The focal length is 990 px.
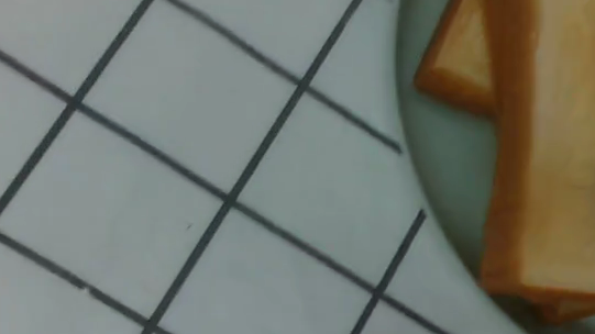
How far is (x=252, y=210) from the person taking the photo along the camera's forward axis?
10.58 inches

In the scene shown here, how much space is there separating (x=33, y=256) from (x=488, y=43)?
0.419 ft

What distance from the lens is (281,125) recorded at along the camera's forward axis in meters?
0.275

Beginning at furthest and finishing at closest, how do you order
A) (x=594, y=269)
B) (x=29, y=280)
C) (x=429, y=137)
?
1. (x=429, y=137)
2. (x=29, y=280)
3. (x=594, y=269)

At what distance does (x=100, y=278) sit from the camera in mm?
256

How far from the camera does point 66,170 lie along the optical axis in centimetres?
25.9

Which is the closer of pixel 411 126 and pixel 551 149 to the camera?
pixel 551 149

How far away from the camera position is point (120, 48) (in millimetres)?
269

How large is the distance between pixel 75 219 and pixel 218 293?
0.042 meters

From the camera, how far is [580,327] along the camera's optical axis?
0.911 feet

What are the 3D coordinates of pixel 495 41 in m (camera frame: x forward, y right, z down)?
(0.251, 0.050, -0.032)

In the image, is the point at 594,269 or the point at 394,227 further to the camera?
the point at 394,227

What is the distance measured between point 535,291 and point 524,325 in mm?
45

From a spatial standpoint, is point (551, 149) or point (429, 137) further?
point (429, 137)

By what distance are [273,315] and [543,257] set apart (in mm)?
76

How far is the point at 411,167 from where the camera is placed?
27.5 cm

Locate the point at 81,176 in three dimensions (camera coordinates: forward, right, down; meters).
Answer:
(0.259, -0.056, 0.002)

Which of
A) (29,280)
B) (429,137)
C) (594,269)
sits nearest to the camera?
(594,269)

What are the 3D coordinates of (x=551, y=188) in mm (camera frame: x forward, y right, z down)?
(229, 59, 5)

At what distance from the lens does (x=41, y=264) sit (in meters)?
0.253

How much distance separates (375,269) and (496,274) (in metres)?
0.045

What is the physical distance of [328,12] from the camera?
0.935ft

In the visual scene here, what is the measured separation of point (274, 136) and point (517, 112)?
7.0 centimetres
